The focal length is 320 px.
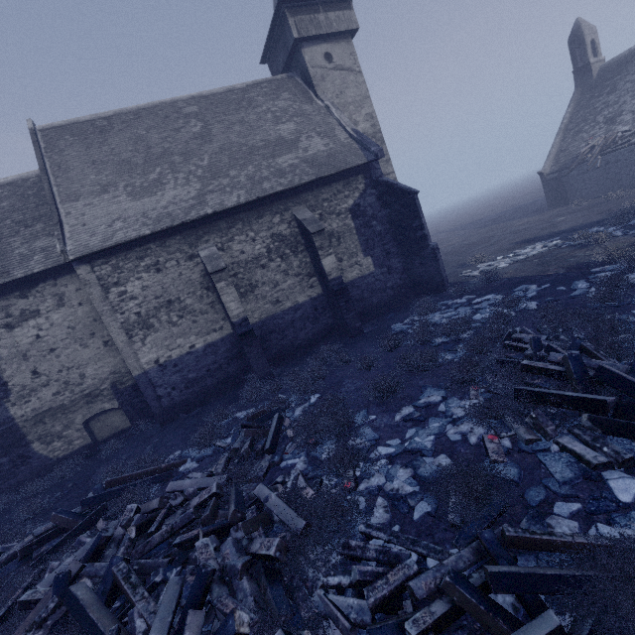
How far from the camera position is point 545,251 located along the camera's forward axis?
15023 millimetres

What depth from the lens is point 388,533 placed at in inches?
169

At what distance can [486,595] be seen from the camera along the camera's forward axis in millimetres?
2994

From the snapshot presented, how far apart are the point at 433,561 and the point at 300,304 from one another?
11.1 metres

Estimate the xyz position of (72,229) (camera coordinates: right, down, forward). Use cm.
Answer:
(-895, -321, 1162)

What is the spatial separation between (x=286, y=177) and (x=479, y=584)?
13799 mm

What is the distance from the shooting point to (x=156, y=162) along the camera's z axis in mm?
13492

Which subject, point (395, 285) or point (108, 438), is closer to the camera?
point (108, 438)

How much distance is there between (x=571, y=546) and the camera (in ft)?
10.4

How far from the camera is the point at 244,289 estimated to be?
13.3m

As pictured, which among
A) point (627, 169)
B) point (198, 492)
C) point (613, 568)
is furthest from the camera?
point (627, 169)

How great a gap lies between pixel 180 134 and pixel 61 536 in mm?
15014

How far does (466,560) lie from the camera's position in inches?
136

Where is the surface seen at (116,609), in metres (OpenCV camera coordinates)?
(-3.01, 4.38, 4.76)

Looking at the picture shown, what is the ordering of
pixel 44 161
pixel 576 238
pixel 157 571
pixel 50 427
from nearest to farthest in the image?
pixel 157 571 < pixel 50 427 < pixel 44 161 < pixel 576 238

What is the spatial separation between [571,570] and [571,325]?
609 centimetres

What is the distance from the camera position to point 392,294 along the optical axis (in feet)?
51.4

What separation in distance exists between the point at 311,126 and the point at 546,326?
13.6 meters

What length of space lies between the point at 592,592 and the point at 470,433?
2864 millimetres

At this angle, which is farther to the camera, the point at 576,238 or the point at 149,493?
the point at 576,238

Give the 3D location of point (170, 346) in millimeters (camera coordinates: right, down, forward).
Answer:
(-5768, 1146, 12430)

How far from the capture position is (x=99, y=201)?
486 inches

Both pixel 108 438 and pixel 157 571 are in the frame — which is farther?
pixel 108 438
